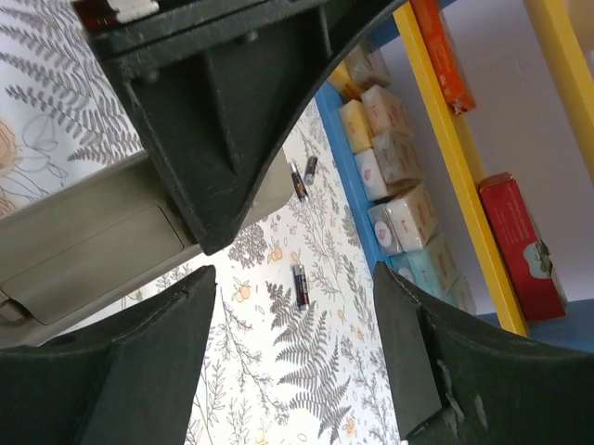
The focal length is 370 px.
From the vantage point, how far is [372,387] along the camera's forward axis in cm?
39.9

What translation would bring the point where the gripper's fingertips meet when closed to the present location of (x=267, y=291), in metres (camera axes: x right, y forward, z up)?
(-0.024, 0.165, -0.037)

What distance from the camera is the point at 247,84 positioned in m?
0.11

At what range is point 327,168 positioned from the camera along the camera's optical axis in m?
0.47

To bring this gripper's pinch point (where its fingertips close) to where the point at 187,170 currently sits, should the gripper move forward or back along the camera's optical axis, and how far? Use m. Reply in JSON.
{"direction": "back", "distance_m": 0.032}

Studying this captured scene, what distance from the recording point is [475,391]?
6.4 centimetres

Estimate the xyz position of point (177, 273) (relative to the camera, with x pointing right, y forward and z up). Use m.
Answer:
(-0.082, 0.249, -0.032)

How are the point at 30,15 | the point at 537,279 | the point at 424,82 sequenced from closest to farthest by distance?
the point at 30,15 < the point at 424,82 < the point at 537,279

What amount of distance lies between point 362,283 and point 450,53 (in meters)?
0.31

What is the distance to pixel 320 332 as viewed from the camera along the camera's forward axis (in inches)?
13.98

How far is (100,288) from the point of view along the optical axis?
13.1cm

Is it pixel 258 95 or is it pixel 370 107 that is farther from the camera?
pixel 370 107

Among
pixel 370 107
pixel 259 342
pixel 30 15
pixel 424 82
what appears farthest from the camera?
pixel 370 107

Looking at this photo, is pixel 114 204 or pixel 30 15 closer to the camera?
pixel 114 204

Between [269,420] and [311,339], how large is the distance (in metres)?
0.09

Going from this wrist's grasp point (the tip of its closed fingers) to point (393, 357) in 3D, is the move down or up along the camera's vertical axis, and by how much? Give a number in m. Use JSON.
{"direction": "down", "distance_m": 0.023}

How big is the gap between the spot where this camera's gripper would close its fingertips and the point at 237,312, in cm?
14.6

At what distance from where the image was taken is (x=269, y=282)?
1.048 ft

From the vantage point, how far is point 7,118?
0.637ft

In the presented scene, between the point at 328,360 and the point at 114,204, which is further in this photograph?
the point at 328,360

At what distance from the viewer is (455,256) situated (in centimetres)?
57.8

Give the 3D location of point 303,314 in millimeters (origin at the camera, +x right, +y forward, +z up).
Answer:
(6, 343, -83)

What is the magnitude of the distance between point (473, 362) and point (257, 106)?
9.3cm

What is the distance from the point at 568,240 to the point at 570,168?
11.0 centimetres

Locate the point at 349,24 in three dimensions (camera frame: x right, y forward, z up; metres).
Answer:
(0.016, 0.111, 0.062)

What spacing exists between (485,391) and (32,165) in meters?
0.23

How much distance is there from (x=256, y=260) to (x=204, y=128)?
0.688ft
